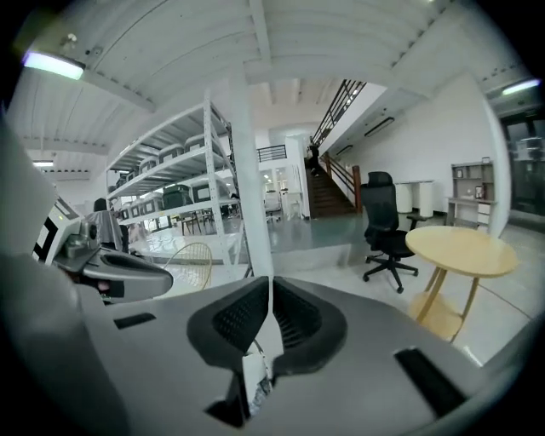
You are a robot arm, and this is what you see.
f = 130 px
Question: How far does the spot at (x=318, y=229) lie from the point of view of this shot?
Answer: 229.4 centimetres

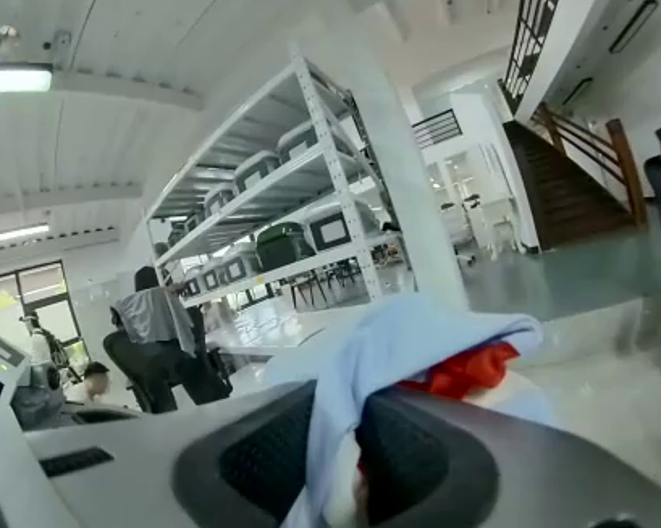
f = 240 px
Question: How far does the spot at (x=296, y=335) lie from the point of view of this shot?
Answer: 141.4 centimetres

